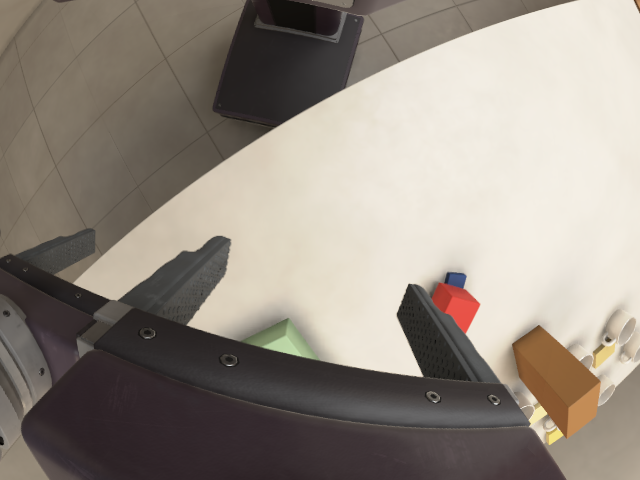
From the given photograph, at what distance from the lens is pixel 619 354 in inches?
23.51

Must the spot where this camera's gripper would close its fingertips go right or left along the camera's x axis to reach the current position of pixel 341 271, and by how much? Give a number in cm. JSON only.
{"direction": "right", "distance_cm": 3.7}

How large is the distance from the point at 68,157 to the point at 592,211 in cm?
196.0

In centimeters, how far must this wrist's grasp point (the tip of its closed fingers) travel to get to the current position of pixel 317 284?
32.8

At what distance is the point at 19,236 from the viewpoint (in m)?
1.213

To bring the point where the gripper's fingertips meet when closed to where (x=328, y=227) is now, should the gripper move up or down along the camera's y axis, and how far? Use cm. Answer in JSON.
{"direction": "up", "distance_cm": 4.4}

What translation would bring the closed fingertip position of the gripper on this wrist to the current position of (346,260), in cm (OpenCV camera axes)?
(4.5, 0.9, 31.4)

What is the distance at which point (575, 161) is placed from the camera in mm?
450

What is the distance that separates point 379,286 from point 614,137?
0.641 m

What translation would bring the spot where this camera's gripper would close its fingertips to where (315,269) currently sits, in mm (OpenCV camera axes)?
(-6, 24, 318)

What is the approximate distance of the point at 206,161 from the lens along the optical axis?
1.145 meters

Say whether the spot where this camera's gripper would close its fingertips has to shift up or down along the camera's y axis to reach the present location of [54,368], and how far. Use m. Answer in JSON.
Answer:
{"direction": "down", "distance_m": 0.038}

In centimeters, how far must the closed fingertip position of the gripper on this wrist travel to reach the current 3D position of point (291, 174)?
30.6

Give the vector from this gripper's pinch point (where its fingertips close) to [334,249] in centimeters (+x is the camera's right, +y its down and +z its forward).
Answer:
(2.5, -0.9, 30.9)

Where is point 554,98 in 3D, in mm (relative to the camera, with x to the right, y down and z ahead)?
(445, -268, 419)

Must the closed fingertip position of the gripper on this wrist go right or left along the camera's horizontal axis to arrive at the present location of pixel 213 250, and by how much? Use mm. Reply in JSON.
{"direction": "left", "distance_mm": 53}

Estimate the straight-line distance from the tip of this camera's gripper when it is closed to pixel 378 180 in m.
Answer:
0.317

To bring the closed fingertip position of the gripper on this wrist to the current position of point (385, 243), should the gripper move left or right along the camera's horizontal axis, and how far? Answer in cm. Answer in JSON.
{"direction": "right", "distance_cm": 10.8}

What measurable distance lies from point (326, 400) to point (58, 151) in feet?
5.723

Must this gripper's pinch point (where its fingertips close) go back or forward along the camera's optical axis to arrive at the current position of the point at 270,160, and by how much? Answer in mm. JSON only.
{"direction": "forward", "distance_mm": 271}
